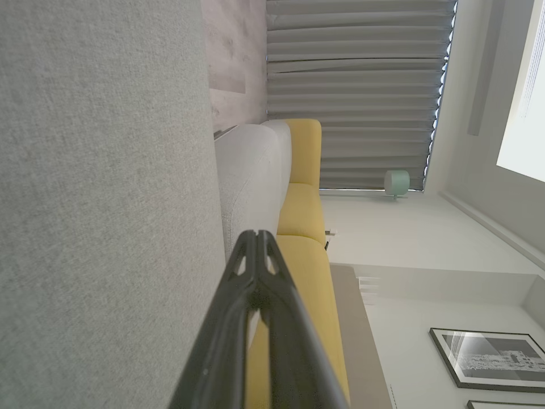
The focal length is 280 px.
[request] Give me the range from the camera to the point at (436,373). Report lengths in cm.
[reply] around 151.1 centimetres
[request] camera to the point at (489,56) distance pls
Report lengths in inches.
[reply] around 117.8 inches
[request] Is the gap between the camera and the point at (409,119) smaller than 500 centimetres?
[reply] yes
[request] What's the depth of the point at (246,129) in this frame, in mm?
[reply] around 1396 millimetres
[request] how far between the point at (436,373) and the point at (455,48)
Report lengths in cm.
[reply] around 334.7 centimetres
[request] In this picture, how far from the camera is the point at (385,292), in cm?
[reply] around 208.7 centimetres
